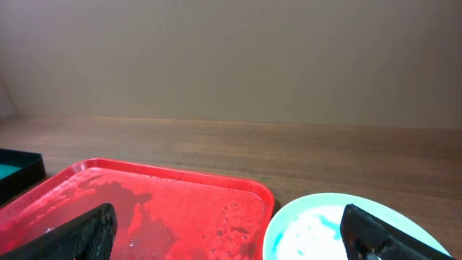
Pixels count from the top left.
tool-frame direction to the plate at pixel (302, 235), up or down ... down
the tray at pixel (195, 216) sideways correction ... left by 5.0 centimetres
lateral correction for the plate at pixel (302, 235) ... right
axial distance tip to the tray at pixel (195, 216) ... 18.3 centimetres
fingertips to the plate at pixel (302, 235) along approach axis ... 13.5 centimetres
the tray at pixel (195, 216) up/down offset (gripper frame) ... down by 18.3 centimetres
